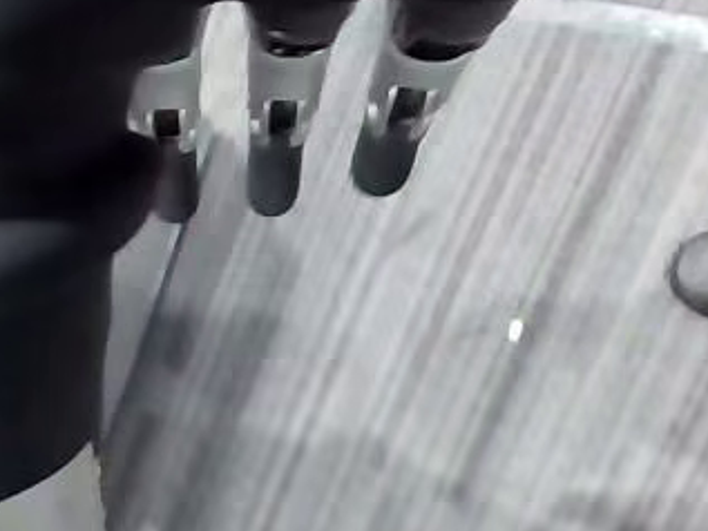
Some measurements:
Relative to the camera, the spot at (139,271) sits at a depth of 59.9 centimeters.
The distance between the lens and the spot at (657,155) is 57.2 centimeters.
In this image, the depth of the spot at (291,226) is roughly 63.4 centimeters.
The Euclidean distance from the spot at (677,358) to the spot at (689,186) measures 12.6 centimeters.
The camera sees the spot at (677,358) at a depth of 54.1 centimeters.
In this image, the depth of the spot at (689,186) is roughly 56.3 centimeters.
